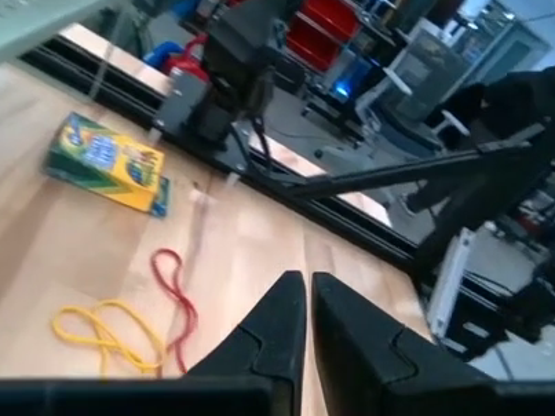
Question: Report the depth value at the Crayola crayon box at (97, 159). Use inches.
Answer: It's about 16.0in away.

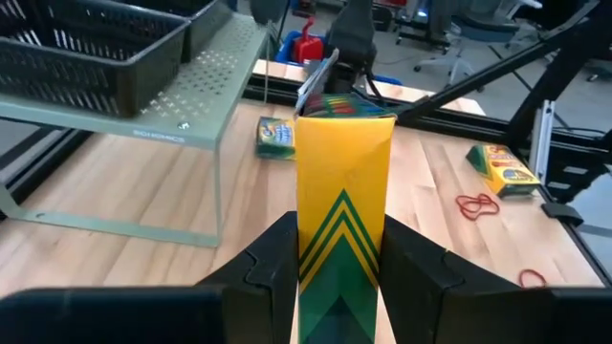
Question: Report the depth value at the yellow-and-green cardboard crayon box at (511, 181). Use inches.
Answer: It's about 19.4in away.

